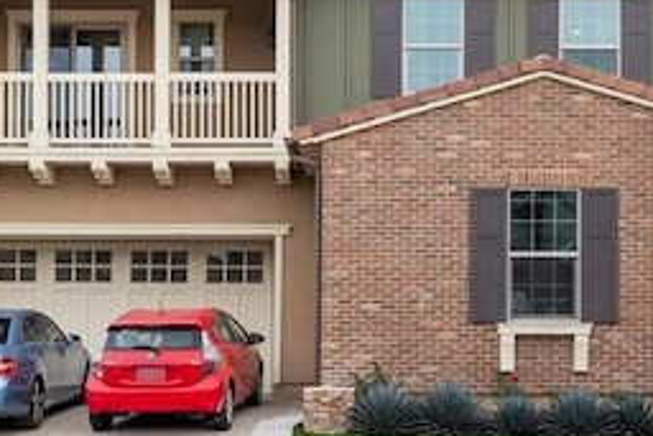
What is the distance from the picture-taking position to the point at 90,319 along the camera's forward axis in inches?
787

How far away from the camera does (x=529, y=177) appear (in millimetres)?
15340

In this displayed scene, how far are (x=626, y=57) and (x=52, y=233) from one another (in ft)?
31.0

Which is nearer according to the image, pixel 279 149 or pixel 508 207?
pixel 508 207

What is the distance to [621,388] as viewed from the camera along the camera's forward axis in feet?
49.1

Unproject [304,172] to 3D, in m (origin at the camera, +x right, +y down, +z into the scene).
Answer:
(-0.34, -0.71, 19.12)

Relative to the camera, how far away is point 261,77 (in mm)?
18634

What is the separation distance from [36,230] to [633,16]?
9985 mm

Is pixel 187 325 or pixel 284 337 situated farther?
pixel 284 337

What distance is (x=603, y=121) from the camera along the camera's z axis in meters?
15.4

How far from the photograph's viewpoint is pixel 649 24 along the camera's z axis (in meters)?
19.1

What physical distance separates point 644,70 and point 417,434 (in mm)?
7801

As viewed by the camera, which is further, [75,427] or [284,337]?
[284,337]

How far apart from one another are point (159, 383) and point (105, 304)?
5.51 m

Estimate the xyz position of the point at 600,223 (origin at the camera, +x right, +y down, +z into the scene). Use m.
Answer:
(3.46, 0.07, 15.19)

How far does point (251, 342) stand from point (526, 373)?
423 centimetres

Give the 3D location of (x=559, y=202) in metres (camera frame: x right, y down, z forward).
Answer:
(2.97, -0.19, 15.38)

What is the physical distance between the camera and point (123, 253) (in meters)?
20.0

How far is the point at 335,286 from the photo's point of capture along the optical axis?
15.2 meters

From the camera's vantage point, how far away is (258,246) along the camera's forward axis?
19823 mm

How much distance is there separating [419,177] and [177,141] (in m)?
4.70
